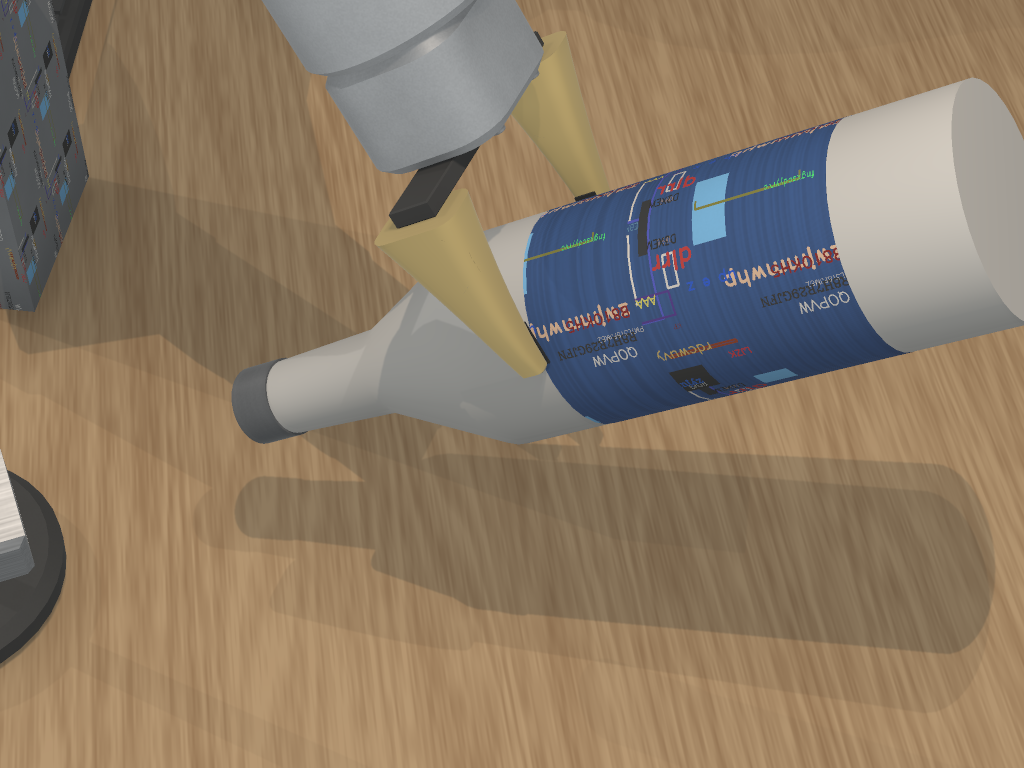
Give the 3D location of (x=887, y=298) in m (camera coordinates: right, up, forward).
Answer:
(0.111, 0.025, 0.576)

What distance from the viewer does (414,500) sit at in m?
0.836

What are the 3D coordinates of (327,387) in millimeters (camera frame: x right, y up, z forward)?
(-67, -1, 711)

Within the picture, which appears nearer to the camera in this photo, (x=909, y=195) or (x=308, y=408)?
(x=909, y=195)

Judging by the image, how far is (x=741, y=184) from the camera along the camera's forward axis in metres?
0.600

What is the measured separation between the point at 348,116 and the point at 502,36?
0.178 ft

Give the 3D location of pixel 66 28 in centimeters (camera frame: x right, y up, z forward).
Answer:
(-23.3, 18.6, 102.2)

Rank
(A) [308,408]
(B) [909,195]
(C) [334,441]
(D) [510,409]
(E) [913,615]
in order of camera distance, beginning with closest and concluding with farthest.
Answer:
(B) [909,195] < (D) [510,409] < (A) [308,408] < (E) [913,615] < (C) [334,441]

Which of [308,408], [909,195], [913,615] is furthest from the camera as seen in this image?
[913,615]

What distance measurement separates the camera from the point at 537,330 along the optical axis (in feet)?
2.081

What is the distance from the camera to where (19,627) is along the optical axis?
2.543 ft

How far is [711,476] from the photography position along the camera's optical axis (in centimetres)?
84.6

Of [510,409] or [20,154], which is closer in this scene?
[510,409]

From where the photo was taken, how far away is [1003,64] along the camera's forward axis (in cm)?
103.0

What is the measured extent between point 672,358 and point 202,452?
30.3cm

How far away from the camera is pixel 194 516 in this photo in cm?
83.0

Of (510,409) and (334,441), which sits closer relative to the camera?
(510,409)

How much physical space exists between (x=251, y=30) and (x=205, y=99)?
5.9cm

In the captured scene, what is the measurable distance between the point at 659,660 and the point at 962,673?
0.121 meters

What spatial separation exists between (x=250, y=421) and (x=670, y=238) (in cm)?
20.3

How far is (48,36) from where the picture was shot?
88.7 centimetres

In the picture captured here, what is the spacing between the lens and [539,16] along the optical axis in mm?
1054

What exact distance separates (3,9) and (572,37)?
32.9 cm
